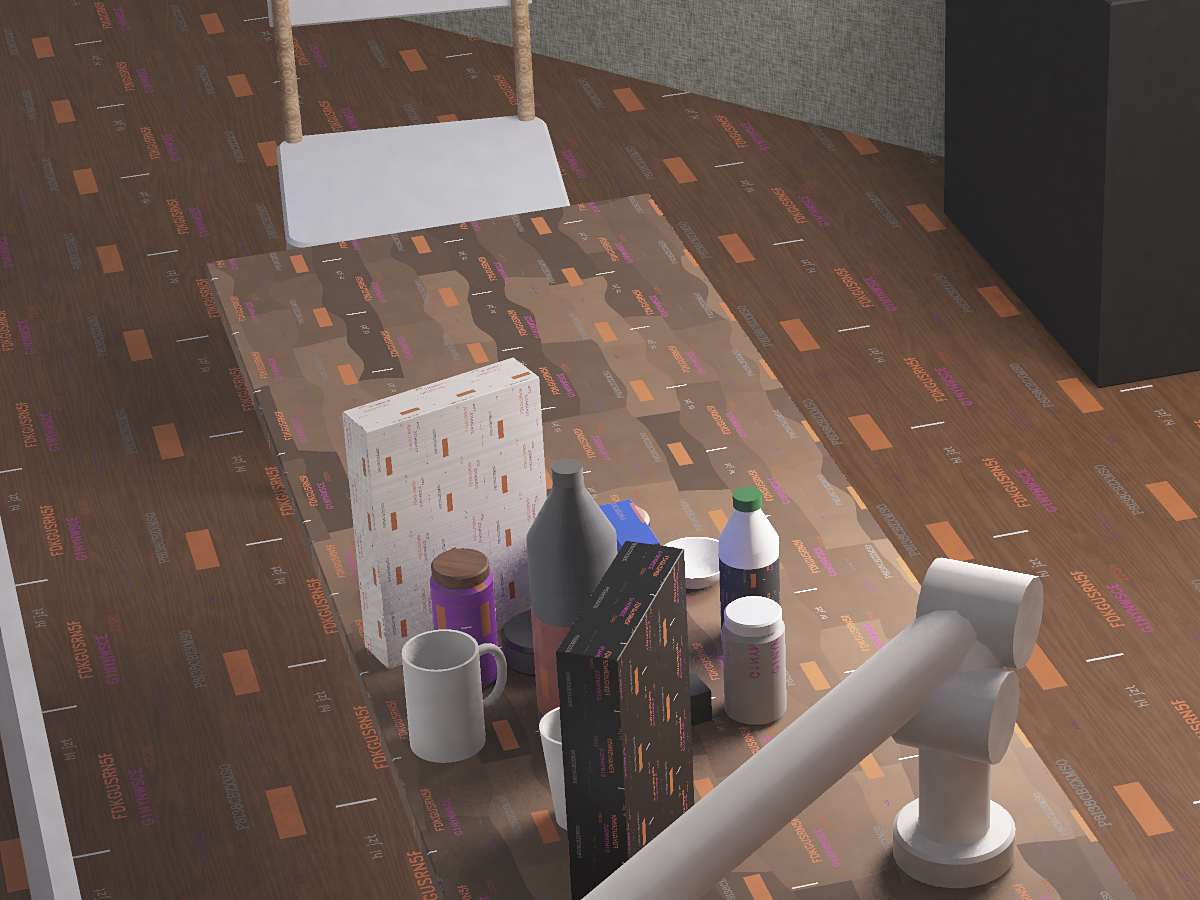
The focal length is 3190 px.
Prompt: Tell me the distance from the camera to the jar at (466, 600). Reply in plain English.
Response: I'd estimate 3.24 m.

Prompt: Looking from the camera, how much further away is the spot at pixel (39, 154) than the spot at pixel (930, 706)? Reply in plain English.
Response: Close to 3.42 m.

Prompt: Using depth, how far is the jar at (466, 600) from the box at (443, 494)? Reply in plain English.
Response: Approximately 0.12 m.

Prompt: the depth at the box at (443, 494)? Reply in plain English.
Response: About 3.29 m.

